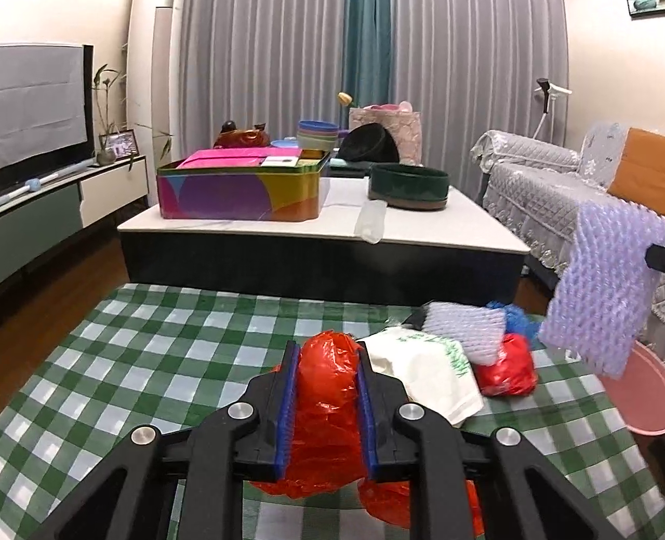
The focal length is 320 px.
**Of the white printed bag located at column 426, row 374 and the blue bag located at column 517, row 319, is the latter farther from the camera? (Y/N)**
Y

**Give me the range from the camera to the crumpled red plastic bag located at column 328, row 400. In millimeters, please.**
105mm

**How far does the green checked worktop located at column 146, row 363 lie from the point of view of this shot, in millimeters?**
302mm

**Taking 200mm as the threshold, is the spot at pixel column 406, row 287 beyond it from the camera? (Y/N)**
Y

**How do the spot at pixel column 69, row 192 and the spot at pixel column 542, row 164 compare, which is closer to the camera?**
the spot at pixel column 69, row 192

